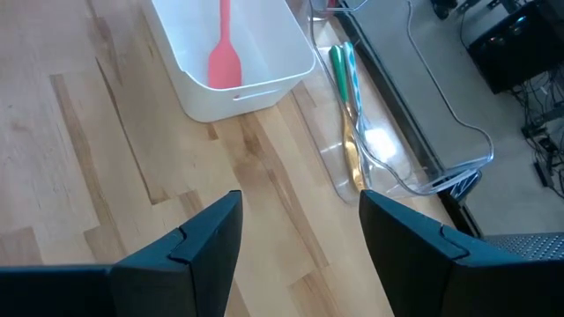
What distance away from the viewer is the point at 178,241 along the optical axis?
6.7cm

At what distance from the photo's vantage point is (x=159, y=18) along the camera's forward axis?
11.16 inches

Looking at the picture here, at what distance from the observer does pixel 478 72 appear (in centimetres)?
227.8

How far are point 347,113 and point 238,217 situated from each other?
1.105 feet

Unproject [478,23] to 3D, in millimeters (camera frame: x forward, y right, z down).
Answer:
(2589, 1797, -1212)

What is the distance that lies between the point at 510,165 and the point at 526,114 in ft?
2.111

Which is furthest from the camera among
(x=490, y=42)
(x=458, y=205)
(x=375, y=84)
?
(x=490, y=42)

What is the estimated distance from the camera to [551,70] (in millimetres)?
2016

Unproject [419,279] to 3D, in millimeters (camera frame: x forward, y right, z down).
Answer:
(70, 34, 30)

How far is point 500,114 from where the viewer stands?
2.193m

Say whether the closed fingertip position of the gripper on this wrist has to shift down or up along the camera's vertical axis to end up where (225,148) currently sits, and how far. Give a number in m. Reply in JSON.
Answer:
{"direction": "up", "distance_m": 0.027}

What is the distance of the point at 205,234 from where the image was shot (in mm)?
70

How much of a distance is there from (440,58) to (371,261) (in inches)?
89.73

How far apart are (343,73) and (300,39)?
0.127 meters

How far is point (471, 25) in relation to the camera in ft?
8.285

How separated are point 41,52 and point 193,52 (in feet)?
0.478

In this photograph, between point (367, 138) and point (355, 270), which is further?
point (367, 138)

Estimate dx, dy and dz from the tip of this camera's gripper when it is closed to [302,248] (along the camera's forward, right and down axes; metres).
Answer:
(0.202, 0.013, 0.082)

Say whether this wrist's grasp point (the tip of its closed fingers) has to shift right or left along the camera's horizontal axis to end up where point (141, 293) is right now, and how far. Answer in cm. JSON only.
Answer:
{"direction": "left", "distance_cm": 3.1}

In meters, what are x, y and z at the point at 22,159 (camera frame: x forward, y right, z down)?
(0.241, -0.219, 0.003)

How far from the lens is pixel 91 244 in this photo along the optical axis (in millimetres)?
239

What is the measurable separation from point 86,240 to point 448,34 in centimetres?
278.5

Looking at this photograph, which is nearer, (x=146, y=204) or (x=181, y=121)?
(x=146, y=204)

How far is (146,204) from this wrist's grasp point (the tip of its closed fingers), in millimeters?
210

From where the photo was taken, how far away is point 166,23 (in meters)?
0.341

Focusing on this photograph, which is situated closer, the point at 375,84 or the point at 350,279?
the point at 350,279

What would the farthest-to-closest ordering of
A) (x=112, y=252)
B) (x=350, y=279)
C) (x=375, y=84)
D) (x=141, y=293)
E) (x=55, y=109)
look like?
(x=375, y=84) > (x=350, y=279) > (x=55, y=109) > (x=112, y=252) > (x=141, y=293)
